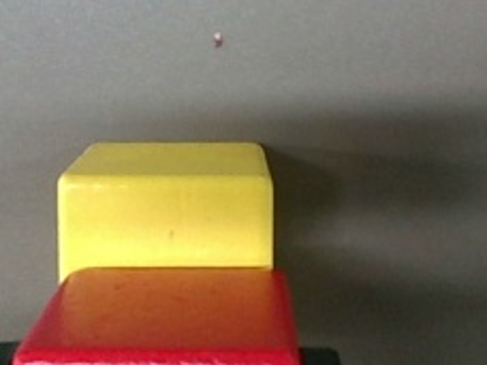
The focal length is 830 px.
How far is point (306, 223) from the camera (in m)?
0.241
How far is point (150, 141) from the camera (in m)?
0.239
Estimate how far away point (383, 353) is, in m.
0.246
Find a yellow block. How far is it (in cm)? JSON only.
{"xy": [142, 205], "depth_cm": 19.0}
